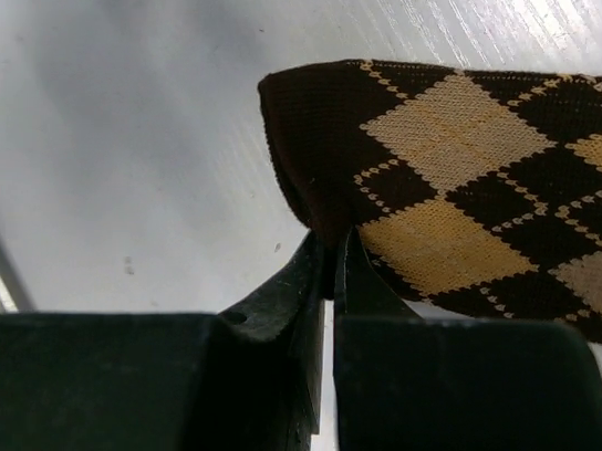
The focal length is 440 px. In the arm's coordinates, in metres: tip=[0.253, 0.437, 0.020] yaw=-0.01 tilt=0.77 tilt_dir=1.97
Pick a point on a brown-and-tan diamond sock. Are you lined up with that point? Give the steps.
Brown-and-tan diamond sock: pixel (502, 193)
Going straight down, the gripper lands at: (341, 232)
Gap right in the picture ≈ 0.053 m
Gap up in the picture ≈ 0.021 m
Picture right, in the arm's axes = (cos(yaw), sin(yaw)) = (cos(-0.01), sin(-0.01)) = (1.000, -0.010)
Picture up, in the arm's axes = (-sin(yaw), cos(yaw)) = (0.010, 1.000)
Move = gap right * picture right + gap up * picture up = 0.053 * (1.000, -0.010) + 0.021 * (0.010, 1.000) = (0.053, 0.020) m
New position = tip + move = (0.253, 0.437) + (0.053, 0.020) = (0.306, 0.457) m
Distance to move = sqrt(0.053^2 + 0.020^2) = 0.057 m
Lined up (within 0.02 m)? 0.057 >= 0.02, so no
